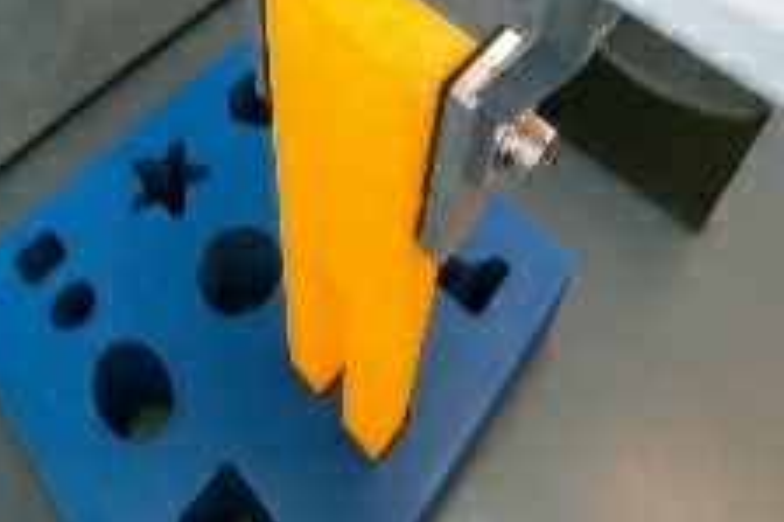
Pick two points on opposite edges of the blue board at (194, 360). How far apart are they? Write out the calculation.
Real size ≈ 23.7 cm
Opposite edges: (2, 241), (433, 509)
Size in pixels = √((433 − 2)² + (509 − 241)²) = 508 px
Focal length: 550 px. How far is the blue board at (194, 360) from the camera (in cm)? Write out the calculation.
Distance from the camera = focal length × real size / size in pixels = 550 × 23.7 / 508 = 25.7 cm
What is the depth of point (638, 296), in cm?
31.7
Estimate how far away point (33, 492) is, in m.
0.273
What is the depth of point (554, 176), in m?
0.362
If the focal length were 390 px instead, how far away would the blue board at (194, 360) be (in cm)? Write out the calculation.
Distance from the camera = focal length × real size / size in pixels = 390 × 23.7 / 508 = 18.2 cm
